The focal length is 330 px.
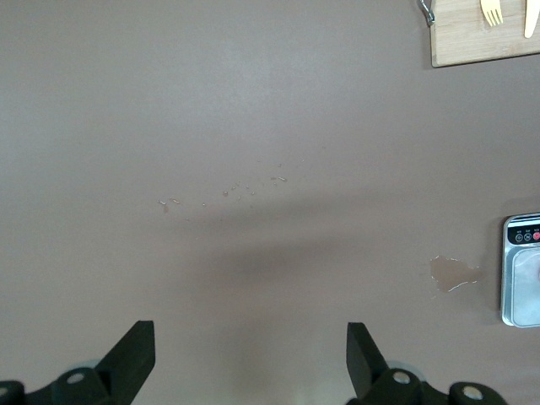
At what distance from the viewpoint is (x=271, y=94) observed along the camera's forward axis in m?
0.510

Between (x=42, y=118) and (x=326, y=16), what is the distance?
1.540 feet

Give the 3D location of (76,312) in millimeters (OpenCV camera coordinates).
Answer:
(-354, 192, 584)

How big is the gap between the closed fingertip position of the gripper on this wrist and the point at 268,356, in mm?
492

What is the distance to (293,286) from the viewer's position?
0.577 meters

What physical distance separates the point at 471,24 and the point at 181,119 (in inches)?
18.21

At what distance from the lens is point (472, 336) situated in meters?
0.601

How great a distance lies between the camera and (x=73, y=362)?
1.986ft

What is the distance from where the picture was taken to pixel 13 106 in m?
0.509

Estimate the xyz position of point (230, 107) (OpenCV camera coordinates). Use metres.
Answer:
(-0.066, -0.155, 0.513)

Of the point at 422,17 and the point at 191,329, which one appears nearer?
the point at 422,17

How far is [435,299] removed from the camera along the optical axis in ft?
1.920

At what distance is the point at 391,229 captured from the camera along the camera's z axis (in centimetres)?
55.7

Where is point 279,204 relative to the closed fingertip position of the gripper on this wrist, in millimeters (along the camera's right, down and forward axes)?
(22, -65, 382)

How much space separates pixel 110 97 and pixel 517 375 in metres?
0.879

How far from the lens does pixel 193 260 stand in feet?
1.855

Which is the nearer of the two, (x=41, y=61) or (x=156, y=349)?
(x=41, y=61)

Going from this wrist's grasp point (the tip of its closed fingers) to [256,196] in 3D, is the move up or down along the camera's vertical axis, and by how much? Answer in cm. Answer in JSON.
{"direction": "up", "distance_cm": 7.9}

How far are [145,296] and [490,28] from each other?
0.705 meters

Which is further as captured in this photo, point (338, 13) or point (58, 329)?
point (58, 329)

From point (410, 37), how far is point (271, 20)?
0.213m

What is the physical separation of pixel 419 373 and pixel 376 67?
55.6 cm

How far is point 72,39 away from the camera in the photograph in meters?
0.489

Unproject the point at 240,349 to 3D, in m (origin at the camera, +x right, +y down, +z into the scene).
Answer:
(-0.060, 0.265, 0.602)

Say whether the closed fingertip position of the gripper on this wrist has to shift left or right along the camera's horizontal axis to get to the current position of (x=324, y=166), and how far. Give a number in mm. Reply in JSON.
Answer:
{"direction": "right", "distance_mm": 95}
